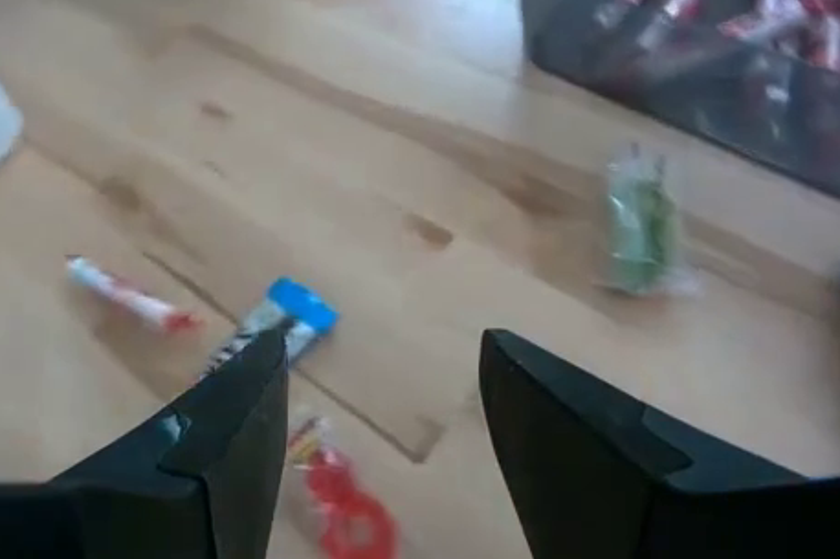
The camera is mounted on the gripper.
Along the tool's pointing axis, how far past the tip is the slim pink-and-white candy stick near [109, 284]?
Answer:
That'd be 6.0 inches.
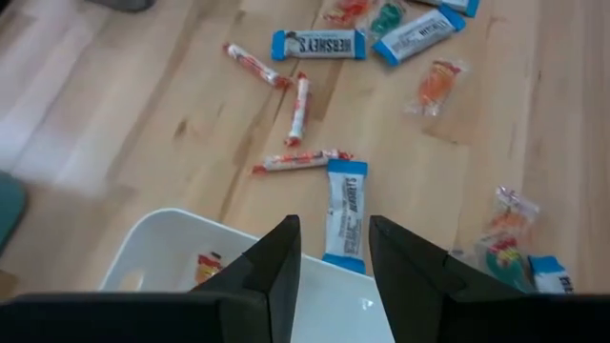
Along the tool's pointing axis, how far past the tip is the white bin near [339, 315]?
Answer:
That'd be 3.2 inches.
